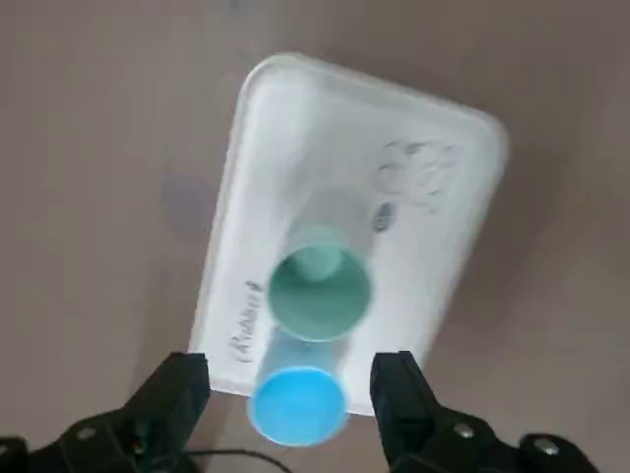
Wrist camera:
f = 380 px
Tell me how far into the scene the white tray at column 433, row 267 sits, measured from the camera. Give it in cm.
Approx. 35 centimetres
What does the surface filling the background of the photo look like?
It is a plain, brownish-grey flat surface.
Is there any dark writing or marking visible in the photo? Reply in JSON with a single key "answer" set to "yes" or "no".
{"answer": "yes"}
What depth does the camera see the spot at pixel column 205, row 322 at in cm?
Approx. 35 centimetres
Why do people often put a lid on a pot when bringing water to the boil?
A lid traps heat and steam, so the water boils faster.
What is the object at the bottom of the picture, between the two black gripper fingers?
It is a bright blue cup.
